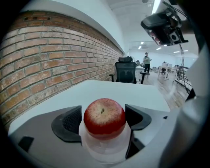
Please give distance of the apple @ x=104, y=115 from the spot at x=94, y=70. Give it in centimeters. Format: JSON
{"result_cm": 61.6}
Which one is closer up, the spot at x=70, y=95 or the spot at x=100, y=125? Format: JSON
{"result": "spot at x=100, y=125"}
As seen in the photo, which lies farther from the camera: the spot at x=94, y=70 or the spot at x=74, y=125? Format: JSON
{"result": "spot at x=94, y=70"}
Depth reading at the apple @ x=104, y=115? Give it in centimeters. Format: JSON
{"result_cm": 7.5}
